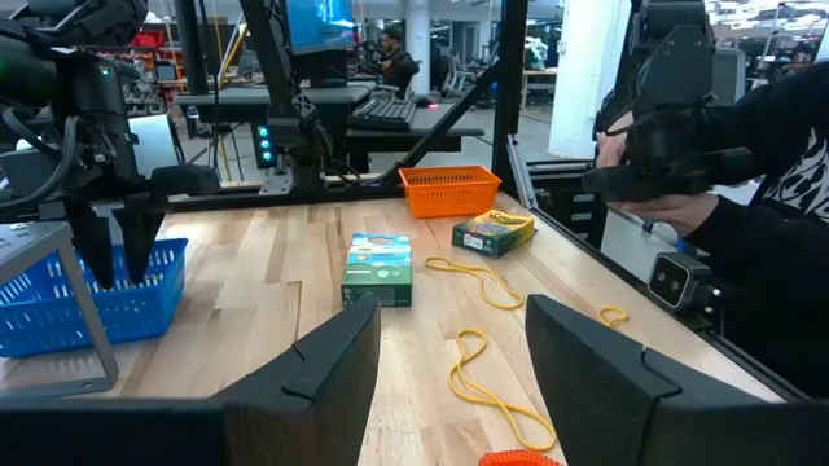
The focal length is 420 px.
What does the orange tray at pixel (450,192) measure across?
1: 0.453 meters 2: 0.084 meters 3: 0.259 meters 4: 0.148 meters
4
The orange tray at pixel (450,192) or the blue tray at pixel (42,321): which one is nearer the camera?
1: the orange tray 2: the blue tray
2
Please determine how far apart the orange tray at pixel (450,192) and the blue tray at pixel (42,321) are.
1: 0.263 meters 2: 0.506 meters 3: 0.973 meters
2
